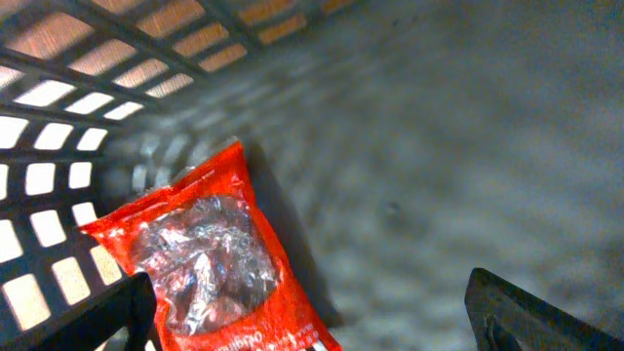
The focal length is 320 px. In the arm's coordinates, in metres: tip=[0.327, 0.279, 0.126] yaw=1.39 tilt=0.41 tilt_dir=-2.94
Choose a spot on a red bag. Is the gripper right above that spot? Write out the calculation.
Red bag: at (191, 234)
Where the gripper would land: (337, 217)
Error right in the picture ≈ -0.085 m
Error up in the picture ≈ -0.008 m
Picture right, in the arm's axes = (cos(yaw), sin(yaw)) = (cos(1.39), sin(1.39)) = (0.180, 0.984)
Picture up, in the arm's axes = (-sin(yaw), cos(yaw)) = (-0.984, 0.180)
Move = error right × picture right + error up × picture up = -0.085 × (0.180, 0.984) + (-0.008) × (-0.984, 0.180) = (-0.007, -0.085) m
Goal = tip + move = (0.327, 0.279) + (-0.007, -0.085) = (0.320, 0.194) m
Distance to move = √((-0.007)² + (-0.085)²) = 0.085 m
Lined up (within 0.02 m)? 0.085 ≥ 0.02, so no
